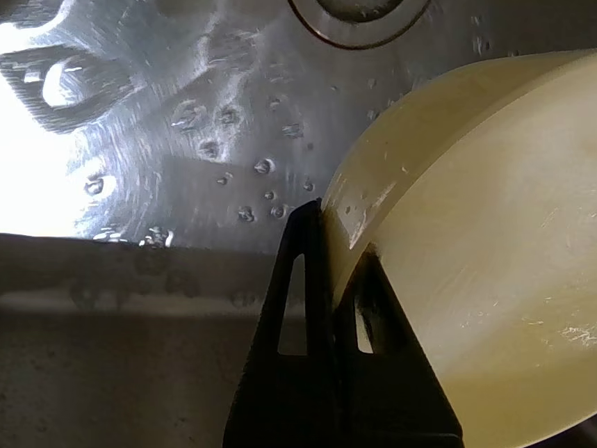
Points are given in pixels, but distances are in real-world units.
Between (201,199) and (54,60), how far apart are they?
0.127 metres

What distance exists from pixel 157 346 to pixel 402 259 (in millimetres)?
218

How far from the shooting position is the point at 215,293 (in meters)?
0.362

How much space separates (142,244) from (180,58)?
13.2 centimetres

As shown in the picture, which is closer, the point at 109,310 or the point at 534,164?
the point at 534,164

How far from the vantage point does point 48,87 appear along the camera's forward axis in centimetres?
26.2

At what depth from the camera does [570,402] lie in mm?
154

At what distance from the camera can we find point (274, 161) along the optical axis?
0.337 m

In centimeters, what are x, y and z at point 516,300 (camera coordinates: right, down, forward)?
(7.9, 2.8, 16.8)

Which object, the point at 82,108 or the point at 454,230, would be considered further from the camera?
the point at 82,108

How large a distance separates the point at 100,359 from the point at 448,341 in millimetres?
223

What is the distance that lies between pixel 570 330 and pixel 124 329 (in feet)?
0.890

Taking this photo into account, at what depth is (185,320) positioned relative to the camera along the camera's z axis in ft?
1.124

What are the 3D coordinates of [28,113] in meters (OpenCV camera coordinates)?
(-0.162, -0.066, 0.264)

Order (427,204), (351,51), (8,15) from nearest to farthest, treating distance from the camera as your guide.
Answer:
1. (427,204)
2. (8,15)
3. (351,51)

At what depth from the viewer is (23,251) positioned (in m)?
0.294

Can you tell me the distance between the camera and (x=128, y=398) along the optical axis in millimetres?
265

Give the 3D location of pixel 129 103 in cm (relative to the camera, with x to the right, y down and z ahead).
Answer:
(-10.7, -7.6, 28.3)

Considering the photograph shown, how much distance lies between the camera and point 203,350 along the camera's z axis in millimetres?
320

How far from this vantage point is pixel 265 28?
0.961 feet

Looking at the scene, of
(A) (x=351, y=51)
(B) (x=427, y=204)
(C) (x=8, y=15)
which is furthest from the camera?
(A) (x=351, y=51)

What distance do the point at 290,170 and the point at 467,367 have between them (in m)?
0.213

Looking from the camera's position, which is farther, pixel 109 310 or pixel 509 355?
pixel 109 310
